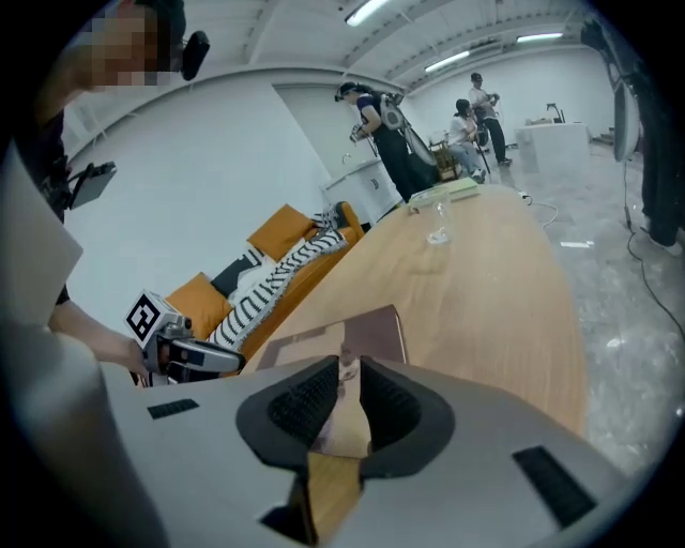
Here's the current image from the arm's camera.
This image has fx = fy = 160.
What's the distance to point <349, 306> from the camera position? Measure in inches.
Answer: approx. 11.9 in
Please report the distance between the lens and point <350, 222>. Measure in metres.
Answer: approx. 1.284 m
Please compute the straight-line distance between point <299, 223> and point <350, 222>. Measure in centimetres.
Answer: approx. 50.4 cm
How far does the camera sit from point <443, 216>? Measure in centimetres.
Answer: approx. 27.2 cm
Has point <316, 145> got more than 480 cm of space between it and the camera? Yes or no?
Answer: no
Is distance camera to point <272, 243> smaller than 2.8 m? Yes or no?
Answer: yes
